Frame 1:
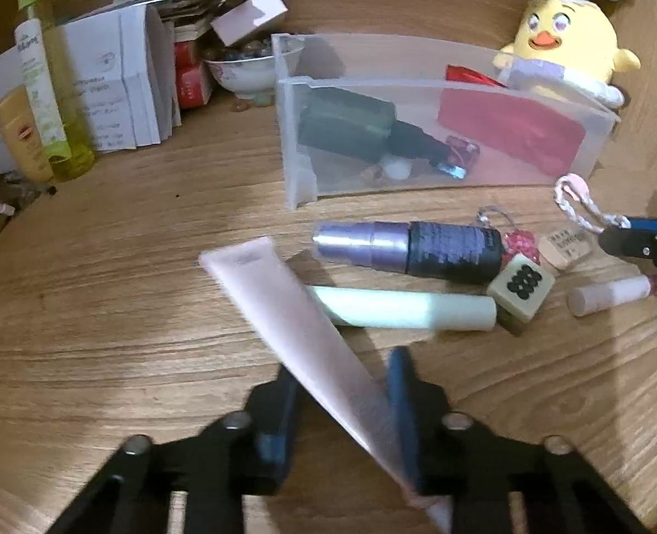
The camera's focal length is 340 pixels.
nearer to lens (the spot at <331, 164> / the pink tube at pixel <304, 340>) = the pink tube at pixel <304, 340>
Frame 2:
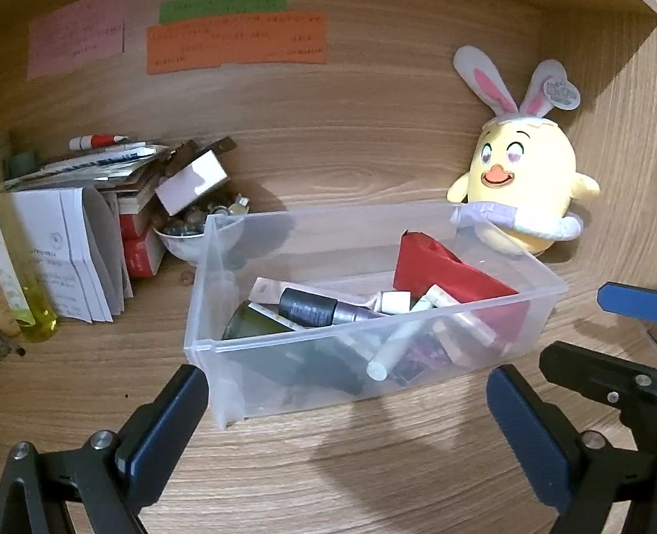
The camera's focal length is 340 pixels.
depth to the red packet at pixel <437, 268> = 276 millimetres
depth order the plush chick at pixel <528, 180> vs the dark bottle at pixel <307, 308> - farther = the plush chick
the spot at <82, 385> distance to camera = 210 millimetres
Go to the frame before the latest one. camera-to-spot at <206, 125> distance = 289 millimetres
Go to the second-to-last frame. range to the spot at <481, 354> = 132 millimetres
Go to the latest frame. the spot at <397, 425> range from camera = 202 millimetres
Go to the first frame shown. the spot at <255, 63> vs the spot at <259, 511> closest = the spot at <259, 511>
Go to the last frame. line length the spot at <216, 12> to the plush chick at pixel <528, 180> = 398 millimetres
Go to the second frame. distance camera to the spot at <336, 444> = 191 millimetres
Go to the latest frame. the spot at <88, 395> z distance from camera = 203 millimetres
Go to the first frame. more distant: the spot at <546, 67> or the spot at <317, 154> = the spot at <546, 67>
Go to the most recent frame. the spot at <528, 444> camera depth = 71 millimetres
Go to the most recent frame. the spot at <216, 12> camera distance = 286 millimetres
